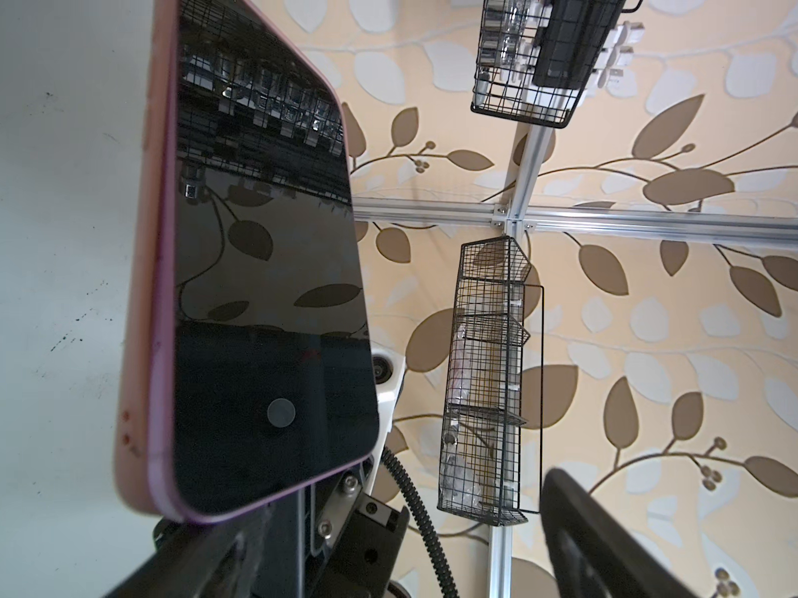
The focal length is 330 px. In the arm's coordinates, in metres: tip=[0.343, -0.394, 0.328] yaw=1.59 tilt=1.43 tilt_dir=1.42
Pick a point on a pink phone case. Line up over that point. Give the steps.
Pink phone case: pixel (163, 489)
Spot straight below the gripper: (324, 475)
Gap right in the image ≈ -0.021 m
Gap up in the image ≈ 0.032 m, after correcting for the viewing angle (in raw pixels, the point is below the landing spot)
Image right, in the arm's axes = (cos(yaw), sin(yaw)) = (cos(1.59), sin(1.59)) = (-0.019, 1.000)
Image up, in the arm's axes = (-sin(yaw), cos(yaw)) = (-1.000, -0.019)
Move = gap right * image right + gap up * image up = -0.021 * (-0.019, 1.000) + 0.032 * (-1.000, -0.019) = (-0.032, -0.022) m
Goal = tip + move = (0.343, -0.394) + (-0.032, -0.022) = (0.311, -0.416) m
Length of the move = sqrt((-0.032)^2 + (-0.022)^2) = 0.039 m
Already lined up (within 0.02 m)? 0.039 >= 0.02, so no
